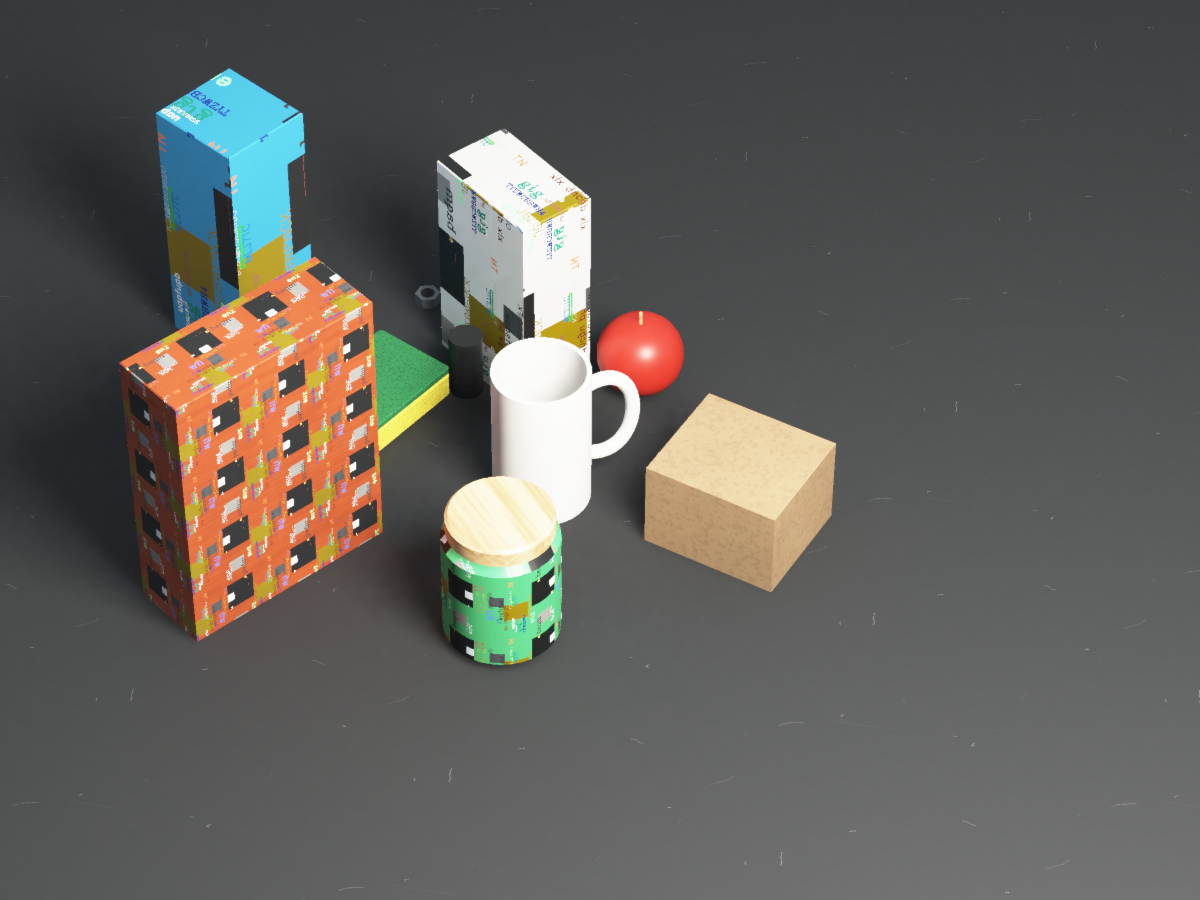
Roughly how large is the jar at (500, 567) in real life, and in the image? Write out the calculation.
Physical size ~ 12.4 cm
Endpoints: (500, 477), (500, 664)
Size in the image = 664 - 477 = 187 px
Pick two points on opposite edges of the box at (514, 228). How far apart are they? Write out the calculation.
Physical size ~ 14.3 cm
Endpoints: (512, 135), (518, 340)
Size in the image = sqrt((518 - 512)**2 + (340 - 135)**2) = 205 px
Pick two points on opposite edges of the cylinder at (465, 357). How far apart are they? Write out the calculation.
Physical size ~ 5.5 cm
Endpoints: (465, 324), (465, 398)
Size in the image = 398 - 324 = 74 px
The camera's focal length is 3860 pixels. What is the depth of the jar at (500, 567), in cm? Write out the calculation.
Distance = focal length * physical size / size in the image = 3860 * 12.4 / 187 = 256.0 cm
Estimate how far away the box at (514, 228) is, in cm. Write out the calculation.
Distance = focal length * physical size / size in the image = 3860 * 14.3 / 205 = 269.3 cm
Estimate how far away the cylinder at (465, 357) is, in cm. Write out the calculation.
Distance = focal length * physical size / size in the image = 3860 * 5.5 / 74 = 286.9 cm
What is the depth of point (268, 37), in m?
3.055
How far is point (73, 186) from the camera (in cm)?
291.9
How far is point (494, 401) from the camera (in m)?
2.604
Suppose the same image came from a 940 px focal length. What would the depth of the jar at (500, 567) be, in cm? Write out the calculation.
Distance = focal length * physical size / size in the image = 940 * 12.4 / 187 = 62.3 cm
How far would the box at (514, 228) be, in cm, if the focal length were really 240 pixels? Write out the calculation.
Distance = focal length * physical size / size in the image = 240 * 14.3 / 205 = 16.7 cm
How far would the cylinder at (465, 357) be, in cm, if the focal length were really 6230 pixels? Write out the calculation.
Distance = focal length * physical size / size in the image = 6230 * 5.5 / 74 = 463.0 cm
